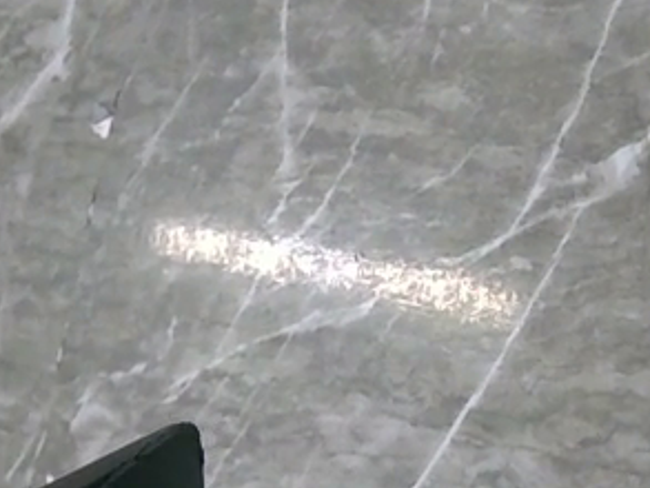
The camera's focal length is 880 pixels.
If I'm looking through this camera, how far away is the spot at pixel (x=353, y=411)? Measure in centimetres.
35.5 cm.
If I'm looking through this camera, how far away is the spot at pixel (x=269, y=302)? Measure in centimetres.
37.7 cm.
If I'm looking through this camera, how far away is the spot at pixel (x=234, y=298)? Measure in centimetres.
38.4 cm.
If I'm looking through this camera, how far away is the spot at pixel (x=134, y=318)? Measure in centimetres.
40.2 cm.
